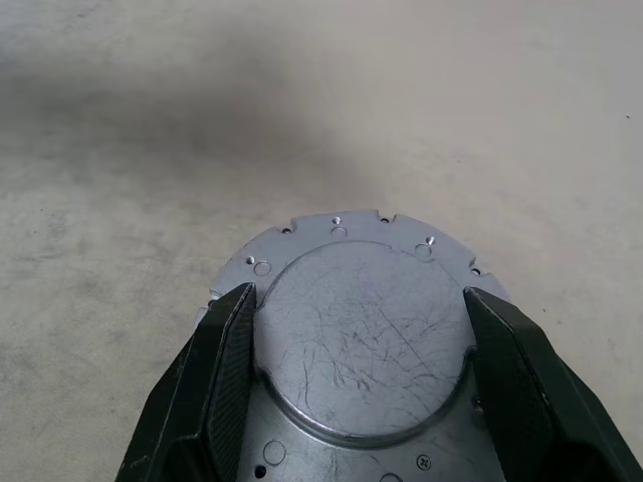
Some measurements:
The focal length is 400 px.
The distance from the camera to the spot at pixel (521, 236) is 16.2 cm.
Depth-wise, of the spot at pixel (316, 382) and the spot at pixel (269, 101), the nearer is the spot at pixel (316, 382).
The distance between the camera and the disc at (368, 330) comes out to 9.7 cm.
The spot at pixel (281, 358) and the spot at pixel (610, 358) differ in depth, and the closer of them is the spot at pixel (281, 358).
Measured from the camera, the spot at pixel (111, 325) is 12.9 cm away.
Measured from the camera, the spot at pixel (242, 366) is 8.6 cm away.
